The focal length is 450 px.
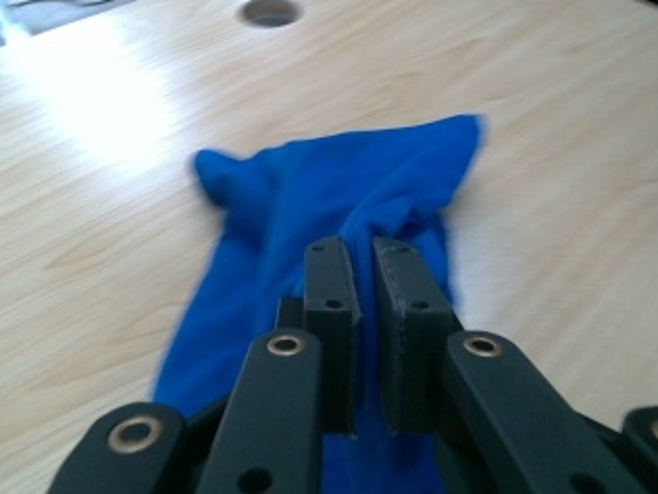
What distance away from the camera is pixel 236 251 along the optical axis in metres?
0.212

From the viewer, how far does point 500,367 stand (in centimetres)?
6.7

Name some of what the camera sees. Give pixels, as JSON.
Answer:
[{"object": "blue cloth", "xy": [334, 215]}]

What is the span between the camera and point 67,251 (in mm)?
216

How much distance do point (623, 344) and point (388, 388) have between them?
16.3 centimetres

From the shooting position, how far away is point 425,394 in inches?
3.13

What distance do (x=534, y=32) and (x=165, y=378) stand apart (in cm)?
35.5

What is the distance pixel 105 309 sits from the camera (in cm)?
19.9

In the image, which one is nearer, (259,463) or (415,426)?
(259,463)

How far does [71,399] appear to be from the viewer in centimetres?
17.5

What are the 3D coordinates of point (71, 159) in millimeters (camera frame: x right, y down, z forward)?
(-148, -50, 254)

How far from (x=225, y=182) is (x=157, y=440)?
0.591 feet

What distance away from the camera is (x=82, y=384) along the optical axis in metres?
0.179

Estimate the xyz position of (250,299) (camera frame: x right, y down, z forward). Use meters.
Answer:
(-0.034, 0.023, 0.196)

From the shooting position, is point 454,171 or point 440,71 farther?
point 440,71

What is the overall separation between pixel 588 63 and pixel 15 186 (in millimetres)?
380

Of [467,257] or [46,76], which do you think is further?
[46,76]

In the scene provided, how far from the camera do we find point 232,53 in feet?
1.055
